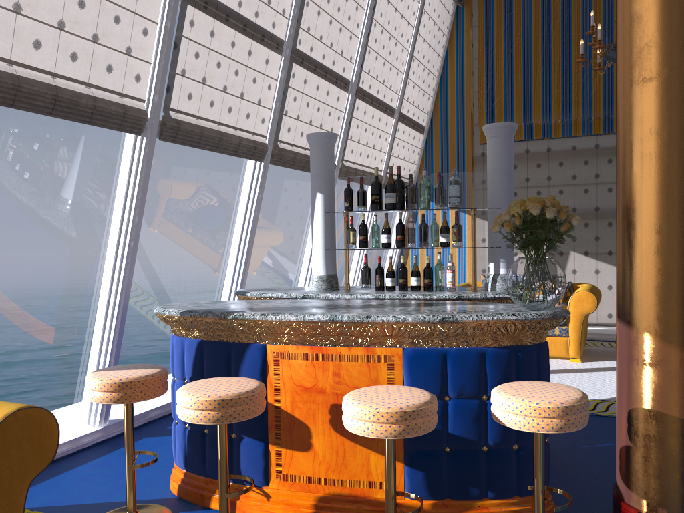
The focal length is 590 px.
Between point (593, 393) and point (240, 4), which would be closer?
point (240, 4)

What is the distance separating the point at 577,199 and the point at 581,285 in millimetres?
1786

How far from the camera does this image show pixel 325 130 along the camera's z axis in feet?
20.9

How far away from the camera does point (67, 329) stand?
75.7 ft

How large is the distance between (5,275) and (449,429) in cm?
2258

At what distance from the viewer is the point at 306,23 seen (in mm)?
5516

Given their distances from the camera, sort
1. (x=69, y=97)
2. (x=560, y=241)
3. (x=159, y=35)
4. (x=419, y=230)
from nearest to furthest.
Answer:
1. (x=560, y=241)
2. (x=69, y=97)
3. (x=159, y=35)
4. (x=419, y=230)

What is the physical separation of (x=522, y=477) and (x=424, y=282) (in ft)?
4.97

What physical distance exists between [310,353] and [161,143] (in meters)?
24.3

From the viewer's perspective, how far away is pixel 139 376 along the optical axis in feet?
9.39

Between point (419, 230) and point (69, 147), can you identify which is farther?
point (69, 147)

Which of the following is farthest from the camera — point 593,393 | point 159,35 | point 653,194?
point 593,393

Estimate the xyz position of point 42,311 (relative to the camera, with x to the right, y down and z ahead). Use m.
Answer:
(-11.76, 1.84, 22.31)

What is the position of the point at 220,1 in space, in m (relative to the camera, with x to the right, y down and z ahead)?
(-1.00, -1.94, 4.40)

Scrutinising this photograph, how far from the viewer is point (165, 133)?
417 centimetres

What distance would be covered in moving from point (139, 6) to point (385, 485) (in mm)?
3211

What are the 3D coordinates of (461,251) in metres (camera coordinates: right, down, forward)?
(0.74, -0.08, 4.10)

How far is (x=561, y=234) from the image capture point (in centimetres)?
290

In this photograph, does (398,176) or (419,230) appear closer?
(398,176)

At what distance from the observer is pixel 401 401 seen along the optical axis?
2.33m

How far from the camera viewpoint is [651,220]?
2.62m

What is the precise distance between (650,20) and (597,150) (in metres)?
6.33

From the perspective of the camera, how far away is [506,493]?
9.39ft
